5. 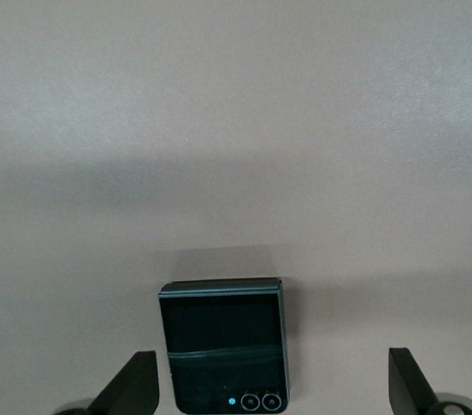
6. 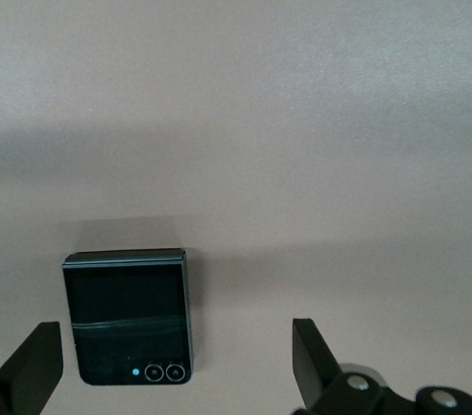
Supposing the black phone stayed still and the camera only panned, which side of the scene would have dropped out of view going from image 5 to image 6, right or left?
left
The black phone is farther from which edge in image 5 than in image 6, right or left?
left
